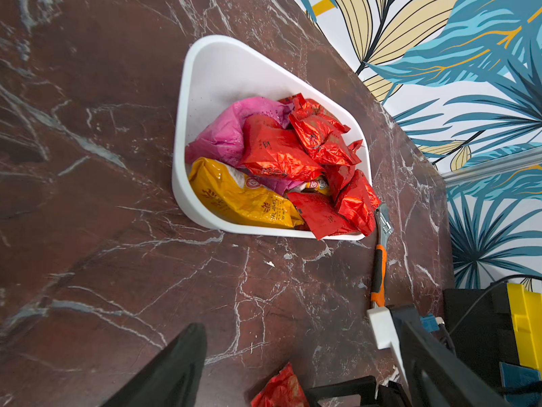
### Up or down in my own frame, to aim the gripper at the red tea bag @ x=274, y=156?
up

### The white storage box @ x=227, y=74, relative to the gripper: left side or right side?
left

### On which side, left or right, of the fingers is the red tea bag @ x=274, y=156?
left

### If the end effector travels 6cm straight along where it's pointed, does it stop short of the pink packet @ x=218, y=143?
yes

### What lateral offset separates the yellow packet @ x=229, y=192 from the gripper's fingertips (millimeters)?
59mm to the left

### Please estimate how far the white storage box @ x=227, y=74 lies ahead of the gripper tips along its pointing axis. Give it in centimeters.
19.3cm

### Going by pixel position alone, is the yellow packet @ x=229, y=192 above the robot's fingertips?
yes

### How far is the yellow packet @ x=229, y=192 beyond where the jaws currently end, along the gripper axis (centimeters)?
10.8cm

